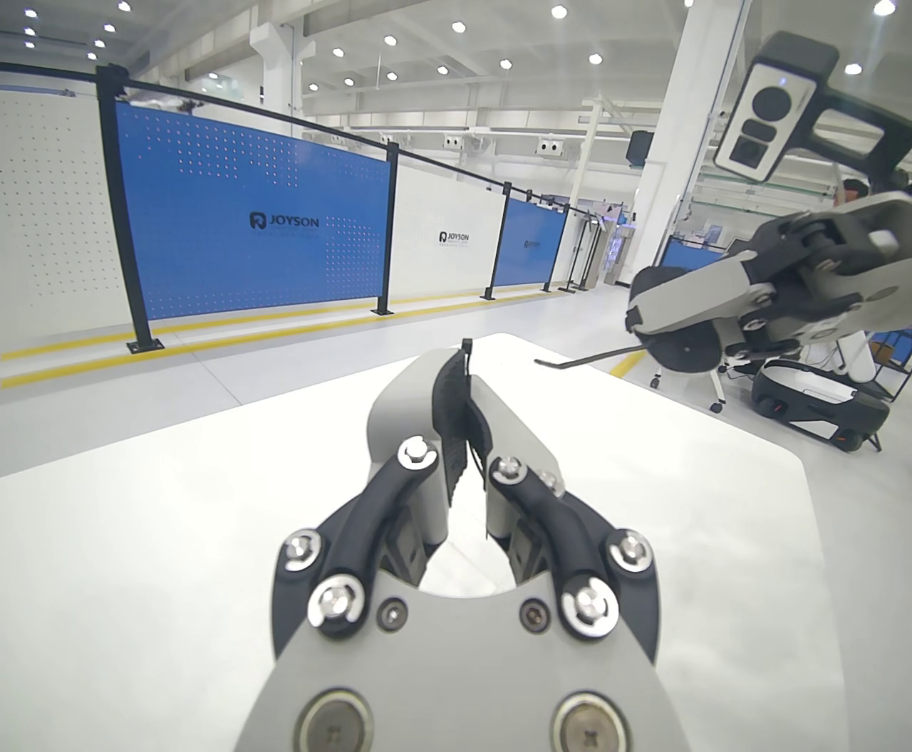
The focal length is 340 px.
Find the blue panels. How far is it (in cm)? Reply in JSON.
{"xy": [234, 214], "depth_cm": 167.3}
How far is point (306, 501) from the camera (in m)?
0.302
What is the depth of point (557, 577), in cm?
6.5
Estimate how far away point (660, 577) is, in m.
0.288
